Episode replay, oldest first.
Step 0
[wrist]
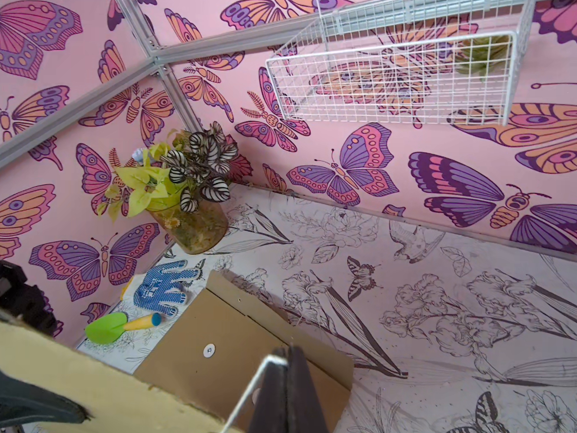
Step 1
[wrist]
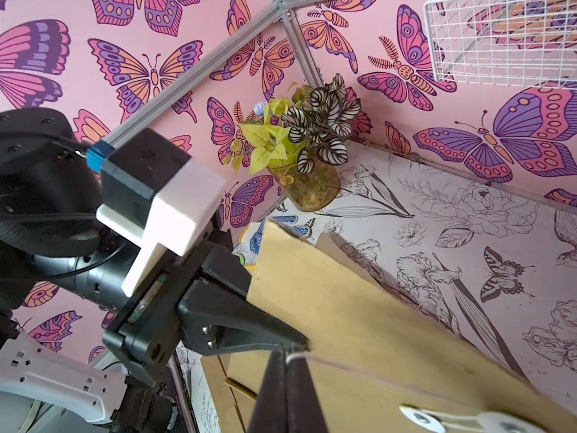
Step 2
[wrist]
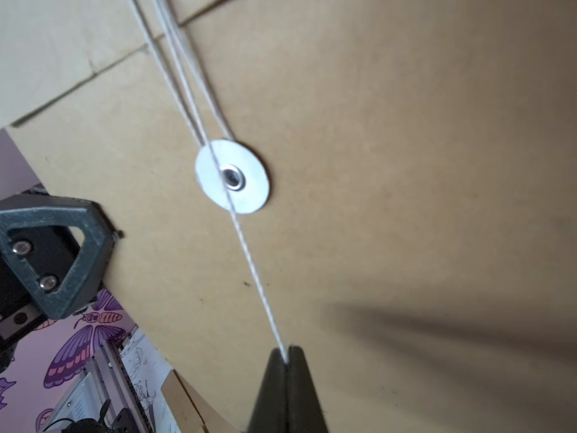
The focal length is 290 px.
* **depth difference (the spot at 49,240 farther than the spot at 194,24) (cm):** 9.2
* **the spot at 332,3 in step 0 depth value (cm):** 45.0
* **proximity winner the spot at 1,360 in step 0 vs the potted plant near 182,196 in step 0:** spot at 1,360 in step 0
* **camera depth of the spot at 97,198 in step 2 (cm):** 12.3
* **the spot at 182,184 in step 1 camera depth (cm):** 12.6
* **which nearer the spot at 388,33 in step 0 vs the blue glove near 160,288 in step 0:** spot at 388,33 in step 0
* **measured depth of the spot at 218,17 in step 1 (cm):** 65.5
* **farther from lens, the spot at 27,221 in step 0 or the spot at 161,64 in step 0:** spot at 161,64 in step 0
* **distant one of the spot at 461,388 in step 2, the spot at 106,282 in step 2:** spot at 106,282 in step 2
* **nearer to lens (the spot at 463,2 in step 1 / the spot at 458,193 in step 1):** spot at 463,2 in step 1
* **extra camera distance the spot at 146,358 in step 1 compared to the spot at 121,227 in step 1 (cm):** 2.3
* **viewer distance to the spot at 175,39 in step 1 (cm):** 62.9
